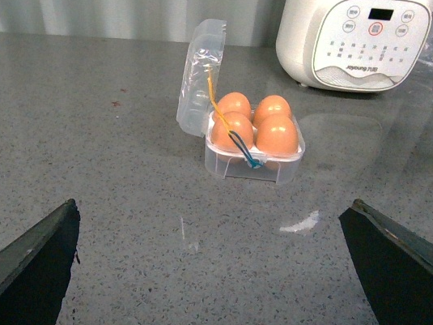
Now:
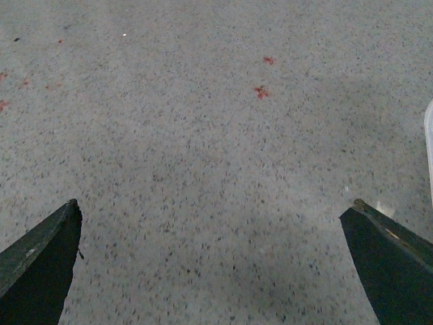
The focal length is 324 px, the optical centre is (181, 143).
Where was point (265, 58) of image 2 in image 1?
[121, 89]
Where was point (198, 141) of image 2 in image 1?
[72, 125]
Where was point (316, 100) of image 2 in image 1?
[148, 107]
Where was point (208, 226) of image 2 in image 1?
[73, 158]
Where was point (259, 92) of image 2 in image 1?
[114, 104]
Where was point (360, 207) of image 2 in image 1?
on the gripper
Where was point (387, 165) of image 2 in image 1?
[180, 130]
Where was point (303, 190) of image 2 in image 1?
[133, 141]
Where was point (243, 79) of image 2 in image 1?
[105, 98]
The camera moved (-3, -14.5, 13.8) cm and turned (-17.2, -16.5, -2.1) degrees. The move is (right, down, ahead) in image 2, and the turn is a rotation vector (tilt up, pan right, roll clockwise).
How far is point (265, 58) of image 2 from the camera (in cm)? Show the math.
In image 1: (121, 89)
Lens distortion: small
Corrected for the turn = (121, 89) rotated by (17.2, 16.5, 2.1) degrees = (219, -20)
Shift in y = -20 − 58 = -78 px
Pixels from centre = -20 − 143 = -163 px
Depth = (focal length × move down − pixels from centre × move ahead) ÷ shift = (324 × (-14.5) − (-163) × 13.8) ÷ (-78) = (-4698 − (-2249.4)) ÷ (-78) = -2448.6 ÷ (-78) = 31.4 cm
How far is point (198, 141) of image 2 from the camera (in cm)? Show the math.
In image 1: (72, 125)
Lens distortion: small
Corrected for the turn = (72, 125) rotated by (17.2, 16.5, 2.1) degrees = (169, 23)
Shift in y = 23 − 141 = -118 px
Pixels from centre = 23 − 143 = -120 px
Depth = (focal length × move down − pixels from centre × move ahead) ÷ shift = (324 × (-14.5) − (-120) × 13.8) ÷ (-118) = (-4698 − (-1656)) ÷ (-118) = -3042 ÷ (-118) = 25.8 cm
